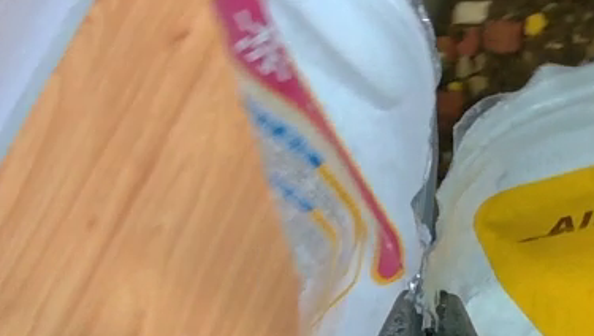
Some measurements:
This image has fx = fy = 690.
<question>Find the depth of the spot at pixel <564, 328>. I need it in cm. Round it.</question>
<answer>16 cm</answer>
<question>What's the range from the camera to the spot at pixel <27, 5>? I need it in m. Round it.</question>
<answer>0.58 m</answer>
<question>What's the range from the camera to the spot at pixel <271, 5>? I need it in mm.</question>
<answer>140 mm</answer>
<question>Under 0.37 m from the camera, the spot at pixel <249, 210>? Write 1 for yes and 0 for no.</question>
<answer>0</answer>
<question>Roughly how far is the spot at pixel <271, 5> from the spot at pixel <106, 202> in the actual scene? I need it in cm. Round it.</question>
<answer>40 cm</answer>
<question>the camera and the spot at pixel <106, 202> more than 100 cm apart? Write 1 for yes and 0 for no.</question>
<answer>0</answer>
